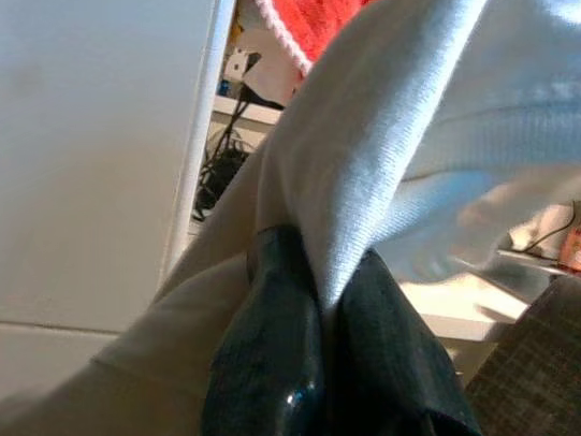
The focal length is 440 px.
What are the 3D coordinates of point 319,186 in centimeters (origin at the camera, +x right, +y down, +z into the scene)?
(0.5, -0.5, 7.6)

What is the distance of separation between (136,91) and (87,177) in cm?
5.5

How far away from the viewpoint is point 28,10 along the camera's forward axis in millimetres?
210

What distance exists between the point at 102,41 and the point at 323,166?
20.0 centimetres

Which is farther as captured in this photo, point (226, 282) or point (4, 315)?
point (4, 315)

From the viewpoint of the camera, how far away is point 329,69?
0.092m

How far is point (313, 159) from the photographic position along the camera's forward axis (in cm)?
8.2

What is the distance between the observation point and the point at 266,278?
0.226 feet

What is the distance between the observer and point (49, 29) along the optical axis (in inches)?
8.48

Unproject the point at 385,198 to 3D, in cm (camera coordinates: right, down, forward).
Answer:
(1.5, -0.3, 7.1)

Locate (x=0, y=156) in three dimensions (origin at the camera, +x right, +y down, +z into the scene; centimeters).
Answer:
(-14.9, -3.2, 21.8)

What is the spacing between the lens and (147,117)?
9.45 inches

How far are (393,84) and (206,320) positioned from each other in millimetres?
60

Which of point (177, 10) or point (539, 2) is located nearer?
point (539, 2)

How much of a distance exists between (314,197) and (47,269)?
21.8 cm

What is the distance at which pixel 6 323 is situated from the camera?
0.239 metres

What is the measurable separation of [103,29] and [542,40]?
0.699ft

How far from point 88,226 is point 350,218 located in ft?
0.697

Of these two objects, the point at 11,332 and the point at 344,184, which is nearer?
the point at 344,184

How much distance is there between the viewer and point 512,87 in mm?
85

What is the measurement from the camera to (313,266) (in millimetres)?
72
